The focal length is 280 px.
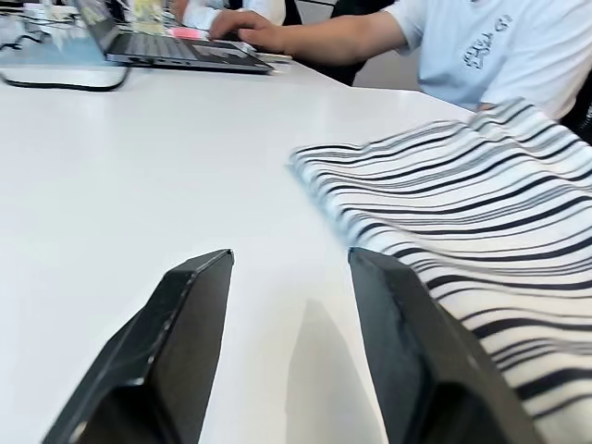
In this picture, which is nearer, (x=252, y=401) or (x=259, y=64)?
(x=252, y=401)

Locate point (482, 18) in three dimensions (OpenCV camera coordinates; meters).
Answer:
(0.392, -0.458, 0.578)

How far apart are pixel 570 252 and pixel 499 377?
0.17 meters

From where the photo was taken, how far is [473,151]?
0.25 m

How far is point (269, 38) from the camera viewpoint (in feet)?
2.07

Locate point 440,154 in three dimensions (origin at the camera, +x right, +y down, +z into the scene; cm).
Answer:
(12.8, -7.3, 24.6)

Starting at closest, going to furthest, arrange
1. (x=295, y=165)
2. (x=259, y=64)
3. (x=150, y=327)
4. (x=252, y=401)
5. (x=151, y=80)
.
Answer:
1. (x=150, y=327)
2. (x=252, y=401)
3. (x=295, y=165)
4. (x=151, y=80)
5. (x=259, y=64)

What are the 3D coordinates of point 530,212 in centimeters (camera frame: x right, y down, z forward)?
(16.0, -1.8, 19.0)

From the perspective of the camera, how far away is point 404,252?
0.14 m

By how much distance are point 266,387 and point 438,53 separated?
84.9 centimetres

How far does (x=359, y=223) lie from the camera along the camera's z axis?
159mm

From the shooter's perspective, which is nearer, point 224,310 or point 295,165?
point 224,310

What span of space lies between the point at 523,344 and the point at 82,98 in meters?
0.38

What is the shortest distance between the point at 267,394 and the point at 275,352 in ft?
0.05

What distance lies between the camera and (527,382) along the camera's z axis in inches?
3.76

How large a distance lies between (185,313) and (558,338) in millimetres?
141

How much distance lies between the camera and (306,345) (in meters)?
0.10

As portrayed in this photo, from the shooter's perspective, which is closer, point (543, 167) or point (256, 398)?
point (256, 398)

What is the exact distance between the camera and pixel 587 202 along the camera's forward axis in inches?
7.47

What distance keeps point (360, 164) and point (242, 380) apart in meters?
0.19

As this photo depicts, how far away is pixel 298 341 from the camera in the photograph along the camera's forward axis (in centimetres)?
10.6

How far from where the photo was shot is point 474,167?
9.11 inches

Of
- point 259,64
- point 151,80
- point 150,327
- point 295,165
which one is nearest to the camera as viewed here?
point 150,327
